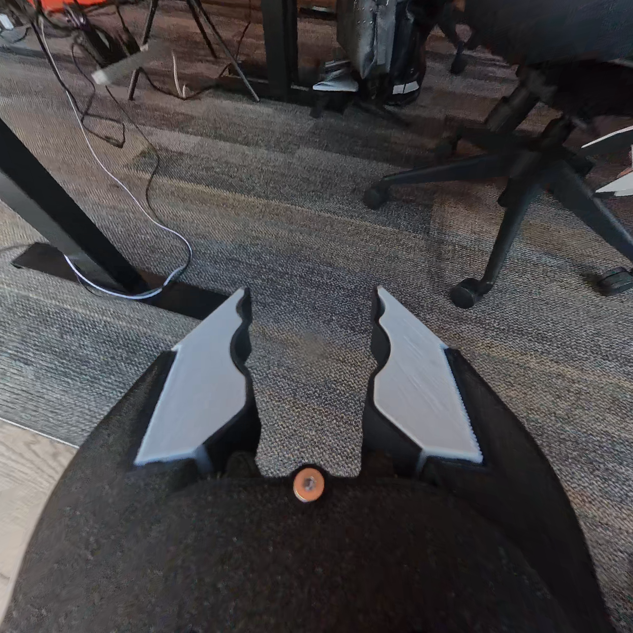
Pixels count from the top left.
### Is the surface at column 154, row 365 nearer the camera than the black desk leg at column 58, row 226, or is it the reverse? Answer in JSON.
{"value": "surface at column 154, row 365"}

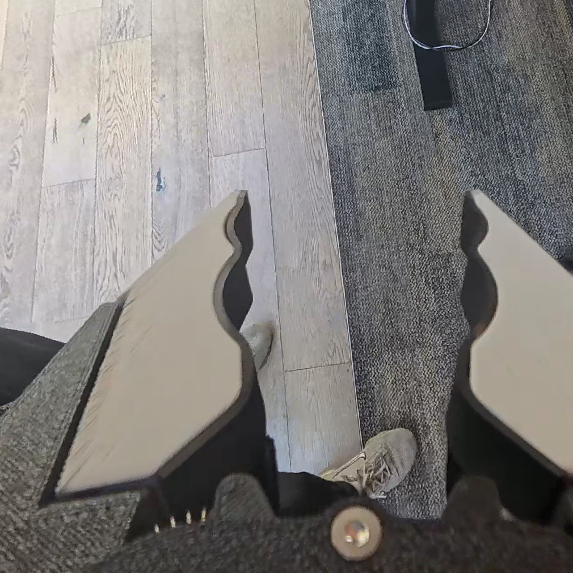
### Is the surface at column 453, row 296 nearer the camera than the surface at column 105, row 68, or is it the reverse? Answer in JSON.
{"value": "surface at column 453, row 296"}

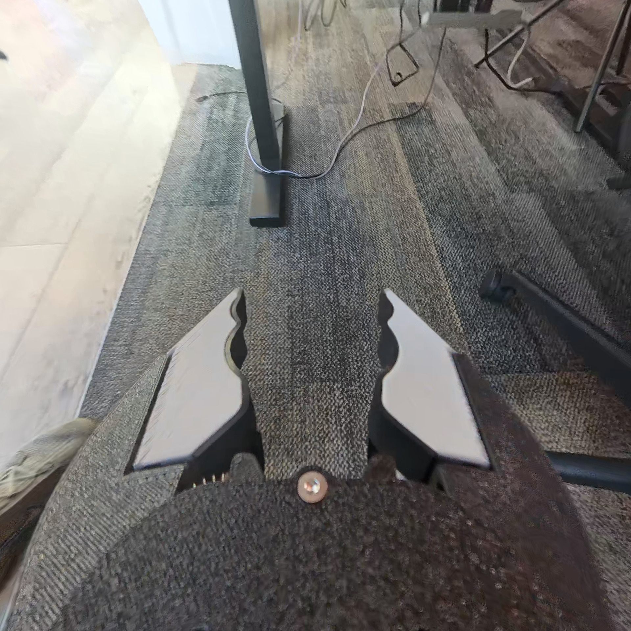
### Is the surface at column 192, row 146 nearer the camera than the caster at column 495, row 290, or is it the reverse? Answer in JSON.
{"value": "caster at column 495, row 290"}

